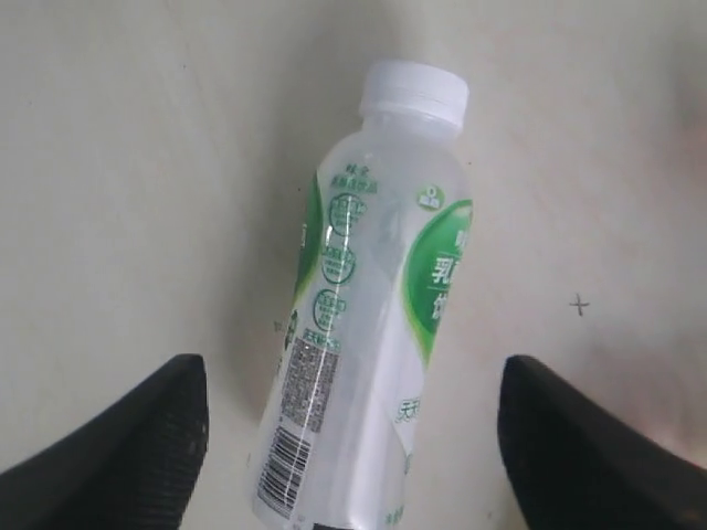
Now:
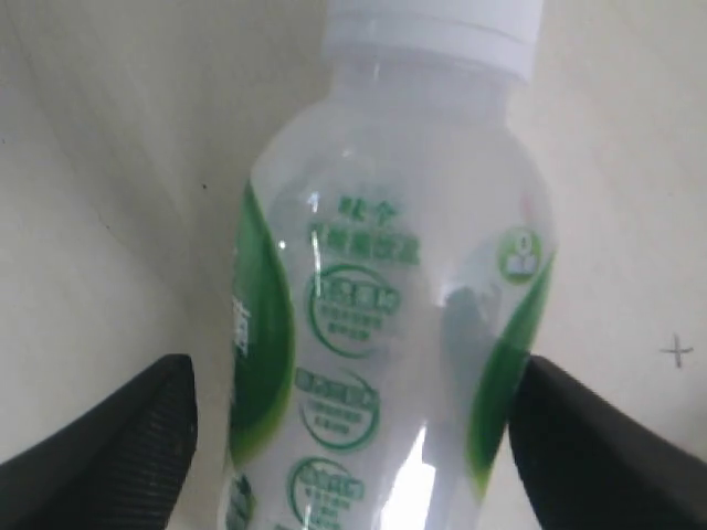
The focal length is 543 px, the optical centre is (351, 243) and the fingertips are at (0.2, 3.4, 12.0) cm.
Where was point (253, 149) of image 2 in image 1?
[320, 156]
